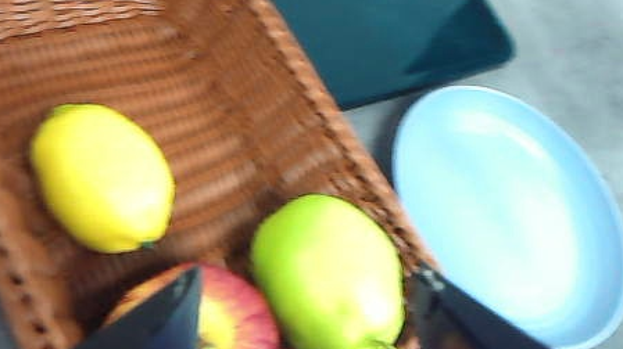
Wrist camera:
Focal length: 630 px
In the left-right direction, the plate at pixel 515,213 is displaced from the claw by 0.155 meters to the right.
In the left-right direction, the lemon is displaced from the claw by 0.091 meters to the left.
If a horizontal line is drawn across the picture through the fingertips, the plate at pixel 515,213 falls above it.
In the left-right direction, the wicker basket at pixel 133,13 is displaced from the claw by 0.110 meters to the left.
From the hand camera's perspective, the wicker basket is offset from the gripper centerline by 0.020 meters up.
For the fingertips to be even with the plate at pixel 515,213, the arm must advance 0.314 meters.
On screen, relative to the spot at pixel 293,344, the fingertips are higher.
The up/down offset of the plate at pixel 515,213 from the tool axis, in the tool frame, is 0.132 meters down.
